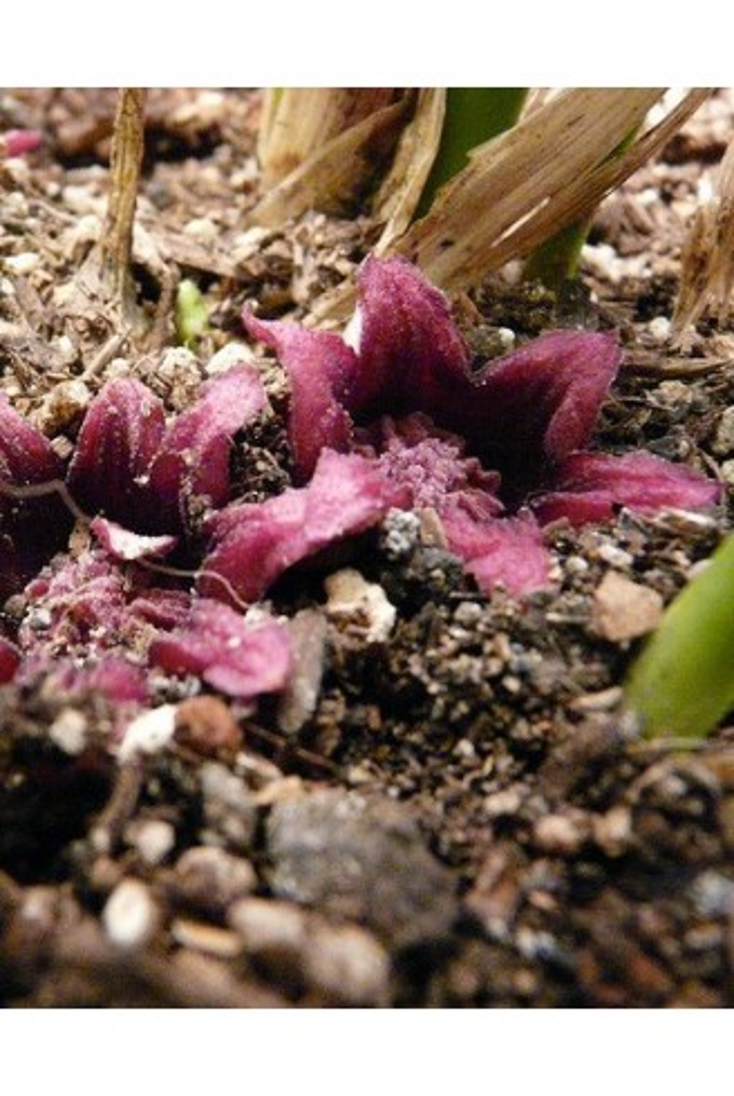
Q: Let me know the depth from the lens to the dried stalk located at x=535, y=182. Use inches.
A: 4.9
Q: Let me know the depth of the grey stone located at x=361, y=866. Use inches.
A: 3.5
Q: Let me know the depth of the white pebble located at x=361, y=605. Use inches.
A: 4.1
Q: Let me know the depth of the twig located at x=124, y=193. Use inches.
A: 5.2
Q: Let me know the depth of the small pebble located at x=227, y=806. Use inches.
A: 3.7
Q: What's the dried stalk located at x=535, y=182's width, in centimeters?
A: 0.7
